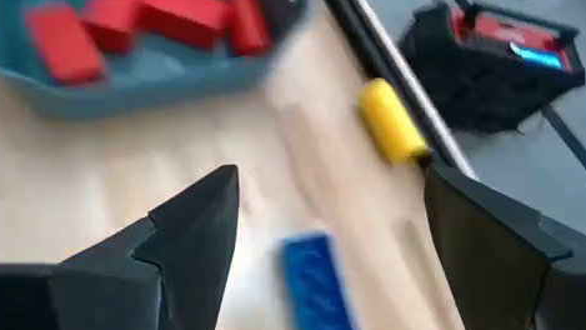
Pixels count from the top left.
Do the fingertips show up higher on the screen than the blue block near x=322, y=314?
Yes
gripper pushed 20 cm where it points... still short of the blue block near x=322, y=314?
No
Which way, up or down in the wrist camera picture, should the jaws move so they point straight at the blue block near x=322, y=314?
Down
